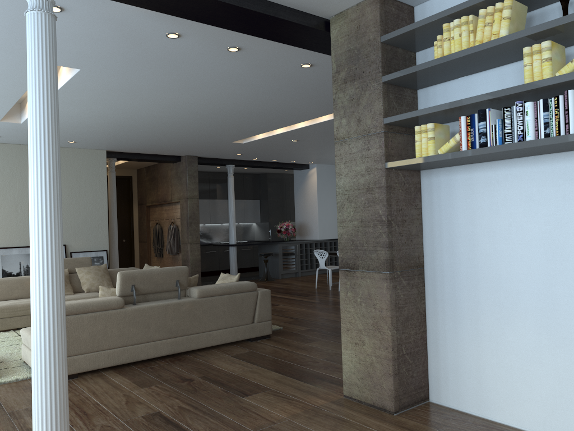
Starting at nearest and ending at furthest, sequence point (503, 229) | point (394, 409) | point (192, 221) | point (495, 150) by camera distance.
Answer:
point (495, 150)
point (503, 229)
point (394, 409)
point (192, 221)

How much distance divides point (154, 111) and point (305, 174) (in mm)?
7341

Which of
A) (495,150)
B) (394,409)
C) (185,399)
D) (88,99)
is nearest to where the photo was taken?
(495,150)

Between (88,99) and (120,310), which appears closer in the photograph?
(120,310)

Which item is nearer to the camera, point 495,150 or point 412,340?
point 495,150

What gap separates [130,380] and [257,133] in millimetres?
5239

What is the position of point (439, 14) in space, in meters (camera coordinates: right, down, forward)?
(0.97, -1.28, 3.17)

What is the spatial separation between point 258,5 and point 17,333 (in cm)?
564

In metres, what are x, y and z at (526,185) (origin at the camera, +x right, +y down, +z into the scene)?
(1.52, -0.19, 3.15)

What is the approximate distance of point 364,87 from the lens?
3675mm

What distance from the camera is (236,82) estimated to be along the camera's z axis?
18.5 ft

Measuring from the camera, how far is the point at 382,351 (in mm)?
3576

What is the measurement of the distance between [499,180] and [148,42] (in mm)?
3103

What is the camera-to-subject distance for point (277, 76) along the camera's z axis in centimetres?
547

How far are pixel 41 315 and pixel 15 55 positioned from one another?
294 cm

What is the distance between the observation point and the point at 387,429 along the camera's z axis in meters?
3.27

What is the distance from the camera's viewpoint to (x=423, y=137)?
3.33 metres

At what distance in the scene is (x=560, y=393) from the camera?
3.01 metres

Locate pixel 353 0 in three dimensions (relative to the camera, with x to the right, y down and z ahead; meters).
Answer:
(0.49, -1.58, 3.66)

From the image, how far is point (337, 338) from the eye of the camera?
5.91 metres

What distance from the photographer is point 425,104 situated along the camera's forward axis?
373 centimetres

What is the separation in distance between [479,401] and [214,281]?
9707 mm

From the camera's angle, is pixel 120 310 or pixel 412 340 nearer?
pixel 412 340
